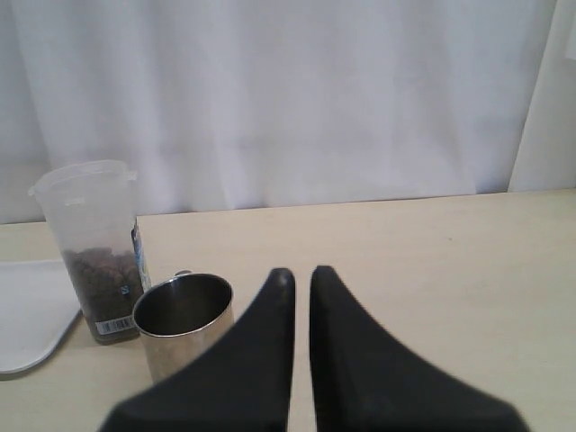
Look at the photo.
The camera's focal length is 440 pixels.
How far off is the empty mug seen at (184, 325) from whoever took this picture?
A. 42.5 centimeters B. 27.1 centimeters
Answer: A
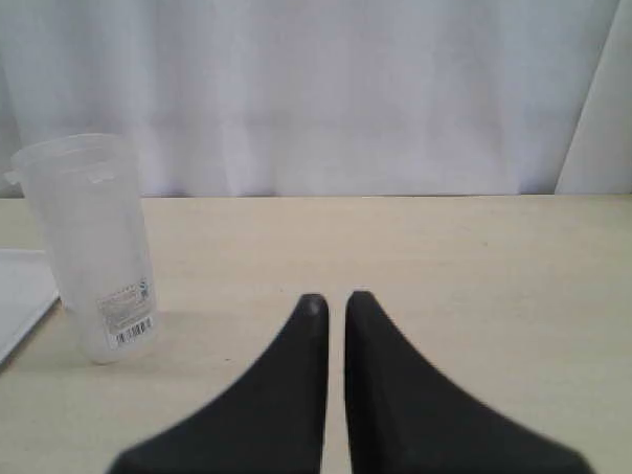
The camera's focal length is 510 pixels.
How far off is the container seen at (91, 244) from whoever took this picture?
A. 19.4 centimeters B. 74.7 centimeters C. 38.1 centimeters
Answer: C
